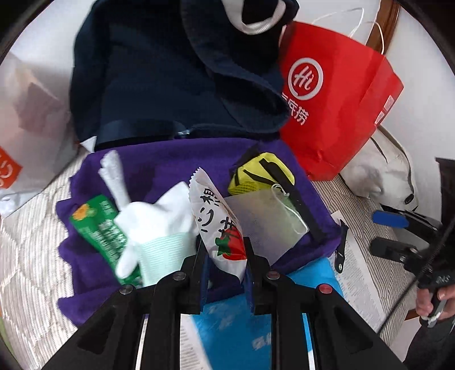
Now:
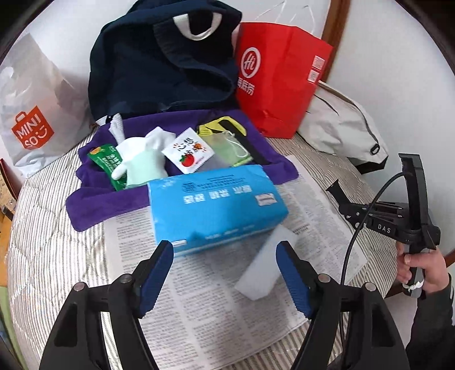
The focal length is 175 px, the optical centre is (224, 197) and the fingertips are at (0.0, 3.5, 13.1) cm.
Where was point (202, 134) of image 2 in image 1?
[245, 187]
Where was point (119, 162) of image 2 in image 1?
[121, 238]
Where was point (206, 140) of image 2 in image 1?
[252, 201]
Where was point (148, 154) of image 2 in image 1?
[172, 240]
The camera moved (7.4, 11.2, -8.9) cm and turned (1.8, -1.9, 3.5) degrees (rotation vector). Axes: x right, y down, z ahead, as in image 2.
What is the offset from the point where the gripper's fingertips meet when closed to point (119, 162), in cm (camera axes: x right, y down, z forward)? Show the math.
In image 1: (121, 238)
Lens distortion: too large to triangulate
Depth by eye ~ 25.0 cm
Right of the camera ~ -17.8 cm
Down from the camera ~ -5.9 cm
Offset = (right, down, depth) - fingertips = (-17.8, -5.9, 25.0) - (0.0, 3.5, 13.1) = (-17.8, -9.4, 11.9) cm
Between the fingers? no
